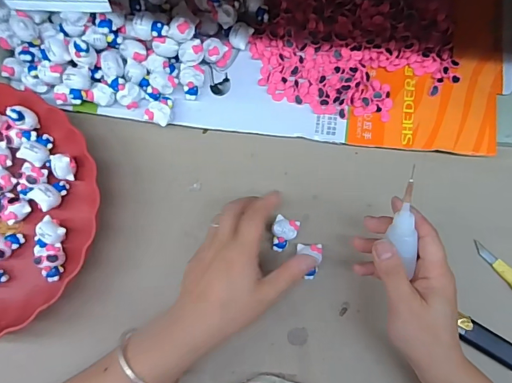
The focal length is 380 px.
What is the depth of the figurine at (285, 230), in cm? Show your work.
Edges: (288, 219), (277, 251)
Physical size ≈ 3.5 cm
Size in the image = √((288 - 277)² + (251 - 219)²) = 34 px
Depth = focal length × physical size / size in the image = 380 × 3.5 / 34 = 39.1 cm
